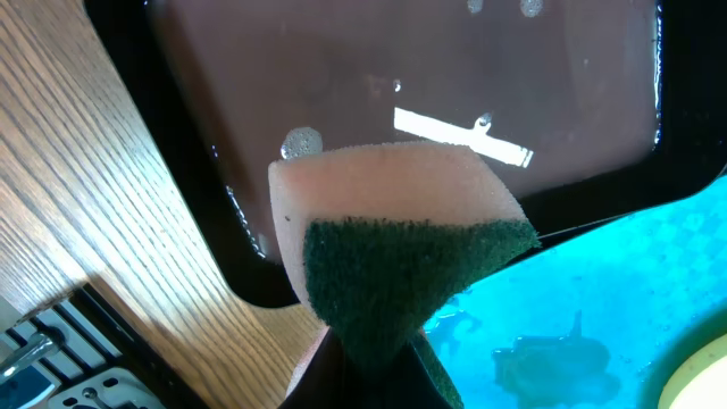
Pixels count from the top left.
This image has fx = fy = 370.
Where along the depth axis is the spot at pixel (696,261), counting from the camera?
248 mm
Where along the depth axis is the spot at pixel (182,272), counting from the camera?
248 mm
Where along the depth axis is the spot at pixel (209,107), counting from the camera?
205 mm
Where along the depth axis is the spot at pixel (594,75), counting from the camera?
203 mm
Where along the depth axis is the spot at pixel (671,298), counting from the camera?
259 mm
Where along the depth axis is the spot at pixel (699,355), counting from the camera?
273 mm
